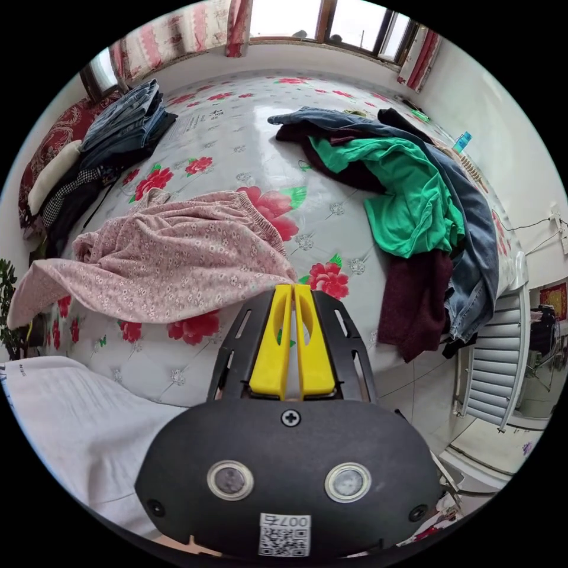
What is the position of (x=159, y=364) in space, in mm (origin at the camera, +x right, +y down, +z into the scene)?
(-271, 160, 274)

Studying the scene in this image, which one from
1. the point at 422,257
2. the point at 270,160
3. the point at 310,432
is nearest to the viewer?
the point at 310,432

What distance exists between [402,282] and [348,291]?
12.0cm

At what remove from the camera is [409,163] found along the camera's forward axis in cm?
24.6

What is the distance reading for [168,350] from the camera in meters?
0.282

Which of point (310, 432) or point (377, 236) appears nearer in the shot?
point (310, 432)

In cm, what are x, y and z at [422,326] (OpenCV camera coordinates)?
(28.1, 7.6, 26.9)

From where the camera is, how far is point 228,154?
393 mm

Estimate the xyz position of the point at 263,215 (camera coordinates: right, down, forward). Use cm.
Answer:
(-4.9, -16.4, 34.5)

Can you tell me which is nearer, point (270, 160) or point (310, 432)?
point (310, 432)

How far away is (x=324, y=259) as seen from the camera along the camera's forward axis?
13.09 inches

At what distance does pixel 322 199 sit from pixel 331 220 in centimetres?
6.4

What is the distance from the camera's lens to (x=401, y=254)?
290 mm

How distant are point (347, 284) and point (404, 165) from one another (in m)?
0.319

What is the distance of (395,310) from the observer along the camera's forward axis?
0.295 meters

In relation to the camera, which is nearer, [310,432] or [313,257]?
[310,432]

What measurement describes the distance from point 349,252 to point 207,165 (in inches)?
18.48

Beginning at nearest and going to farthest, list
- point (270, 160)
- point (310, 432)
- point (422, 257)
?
point (310, 432) → point (422, 257) → point (270, 160)

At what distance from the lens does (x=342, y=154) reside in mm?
317

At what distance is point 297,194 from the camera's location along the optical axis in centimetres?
36.3

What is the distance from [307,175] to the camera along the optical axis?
379 mm

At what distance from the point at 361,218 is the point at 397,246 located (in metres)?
0.117

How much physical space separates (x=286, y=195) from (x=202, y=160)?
1.049ft
